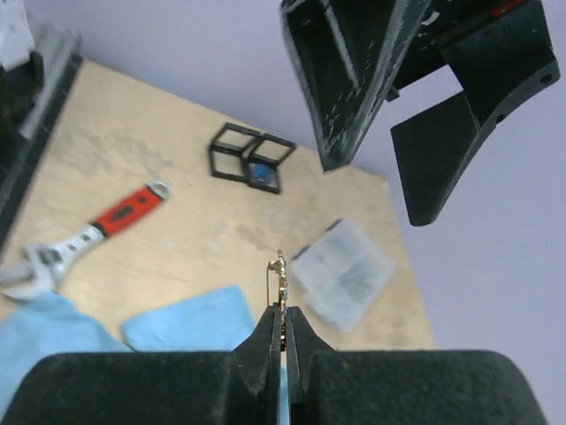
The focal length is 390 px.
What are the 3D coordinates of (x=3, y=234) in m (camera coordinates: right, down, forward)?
(-0.322, 0.025, 0.442)

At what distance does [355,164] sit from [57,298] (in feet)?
2.372

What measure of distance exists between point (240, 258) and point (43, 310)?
0.882 ft

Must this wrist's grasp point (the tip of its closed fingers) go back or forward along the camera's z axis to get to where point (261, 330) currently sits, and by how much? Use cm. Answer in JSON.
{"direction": "back", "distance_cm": 3.9}

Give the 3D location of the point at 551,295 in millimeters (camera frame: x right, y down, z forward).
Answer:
(413, 127, 576)

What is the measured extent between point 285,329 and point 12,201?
1.599 ft

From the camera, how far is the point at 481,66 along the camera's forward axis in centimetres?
22.2

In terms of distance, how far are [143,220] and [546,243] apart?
2.050 feet

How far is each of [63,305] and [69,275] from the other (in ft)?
0.153

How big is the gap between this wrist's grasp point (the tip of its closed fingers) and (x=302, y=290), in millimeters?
481

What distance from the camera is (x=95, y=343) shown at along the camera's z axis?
42.0cm

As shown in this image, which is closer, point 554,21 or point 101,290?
point 101,290

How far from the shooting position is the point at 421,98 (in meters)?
0.826

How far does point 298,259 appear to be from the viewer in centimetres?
59.8

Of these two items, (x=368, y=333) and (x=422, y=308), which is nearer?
(x=368, y=333)

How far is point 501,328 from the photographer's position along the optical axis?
2.058 feet

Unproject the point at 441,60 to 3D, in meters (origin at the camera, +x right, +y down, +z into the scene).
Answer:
(0.095, -0.090, 0.227)

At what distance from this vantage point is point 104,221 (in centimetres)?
50.0

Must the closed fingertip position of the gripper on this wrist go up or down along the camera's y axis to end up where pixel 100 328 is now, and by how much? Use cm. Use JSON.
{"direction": "down", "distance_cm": 9.2}

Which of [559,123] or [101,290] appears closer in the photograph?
[101,290]

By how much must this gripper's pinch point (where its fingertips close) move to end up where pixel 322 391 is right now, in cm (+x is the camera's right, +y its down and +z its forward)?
(0.4, -2.0, -10.7)

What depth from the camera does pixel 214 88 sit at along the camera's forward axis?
76.7cm

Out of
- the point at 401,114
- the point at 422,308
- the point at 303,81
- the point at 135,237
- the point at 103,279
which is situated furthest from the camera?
the point at 401,114

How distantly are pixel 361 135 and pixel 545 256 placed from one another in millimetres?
592

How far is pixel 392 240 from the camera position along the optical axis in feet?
2.757

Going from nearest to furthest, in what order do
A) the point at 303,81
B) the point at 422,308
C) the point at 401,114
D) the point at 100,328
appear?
the point at 303,81
the point at 100,328
the point at 422,308
the point at 401,114

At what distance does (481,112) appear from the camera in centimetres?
22.1
